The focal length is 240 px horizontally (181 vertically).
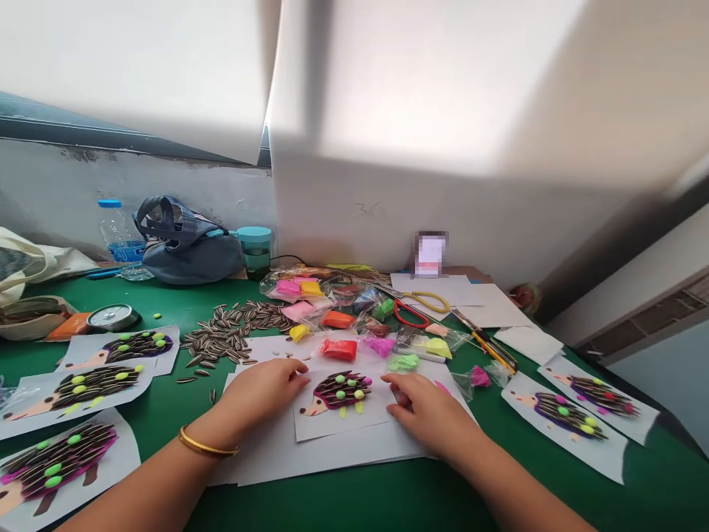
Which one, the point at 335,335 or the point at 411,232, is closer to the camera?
the point at 335,335

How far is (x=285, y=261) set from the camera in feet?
2.153

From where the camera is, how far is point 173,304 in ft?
1.555

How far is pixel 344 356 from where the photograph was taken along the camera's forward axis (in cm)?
39.5

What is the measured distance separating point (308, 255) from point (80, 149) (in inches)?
19.94

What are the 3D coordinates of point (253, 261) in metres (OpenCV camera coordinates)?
(-0.243, -0.015, 0.562)

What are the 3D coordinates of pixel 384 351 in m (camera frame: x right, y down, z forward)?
(0.051, 0.198, 0.409)

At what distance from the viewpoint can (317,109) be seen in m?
0.421

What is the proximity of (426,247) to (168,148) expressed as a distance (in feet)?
2.021

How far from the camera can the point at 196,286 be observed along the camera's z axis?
0.551m

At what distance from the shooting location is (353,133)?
0.454 m

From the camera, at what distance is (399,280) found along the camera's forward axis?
0.661 metres

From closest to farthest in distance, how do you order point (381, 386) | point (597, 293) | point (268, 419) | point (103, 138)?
point (268, 419), point (381, 386), point (103, 138), point (597, 293)

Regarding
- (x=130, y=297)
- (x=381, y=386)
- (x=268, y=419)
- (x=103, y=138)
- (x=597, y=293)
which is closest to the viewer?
(x=268, y=419)

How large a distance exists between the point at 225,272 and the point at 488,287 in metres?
0.675

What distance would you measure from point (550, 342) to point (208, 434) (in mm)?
618

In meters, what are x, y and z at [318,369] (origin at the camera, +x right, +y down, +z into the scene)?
(-0.060, 0.226, 0.380)

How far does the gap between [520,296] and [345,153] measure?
834 mm

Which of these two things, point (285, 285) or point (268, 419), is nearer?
point (268, 419)

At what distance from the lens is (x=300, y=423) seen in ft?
0.997

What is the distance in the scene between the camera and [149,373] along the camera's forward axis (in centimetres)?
34.4

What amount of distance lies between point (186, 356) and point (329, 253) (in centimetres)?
43.3
